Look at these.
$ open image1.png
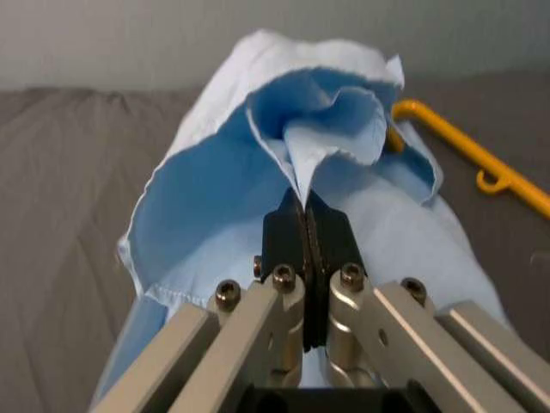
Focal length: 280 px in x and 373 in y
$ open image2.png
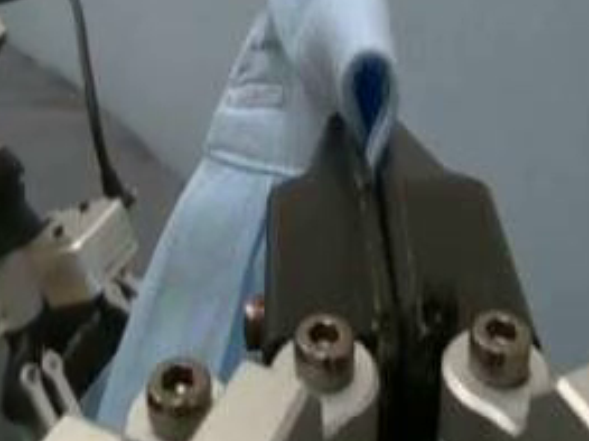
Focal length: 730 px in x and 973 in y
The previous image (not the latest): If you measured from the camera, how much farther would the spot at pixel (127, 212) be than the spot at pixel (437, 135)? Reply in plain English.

The distance from the camera to the spot at pixel (127, 212) exceeds that to the spot at pixel (437, 135) by 4.9 centimeters.

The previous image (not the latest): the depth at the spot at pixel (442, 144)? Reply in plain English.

The depth of the spot at pixel (442, 144) is 31.7 centimeters.

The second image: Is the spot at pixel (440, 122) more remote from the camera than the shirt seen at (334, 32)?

Yes

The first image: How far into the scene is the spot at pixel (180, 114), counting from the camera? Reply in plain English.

The spot at pixel (180, 114) has a depth from the camera of 49.3 centimeters.

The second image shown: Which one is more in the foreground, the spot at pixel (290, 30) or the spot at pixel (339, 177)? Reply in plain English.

Between the spot at pixel (290, 30) and the spot at pixel (339, 177), the one closer to the camera is the spot at pixel (339, 177).

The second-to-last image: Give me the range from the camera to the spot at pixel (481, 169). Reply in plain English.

From the lens, the spot at pixel (481, 169) is about 28.6 centimeters away.

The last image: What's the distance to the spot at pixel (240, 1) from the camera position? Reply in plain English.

The spot at pixel (240, 1) appears at a camera distance of 82.0 centimeters.

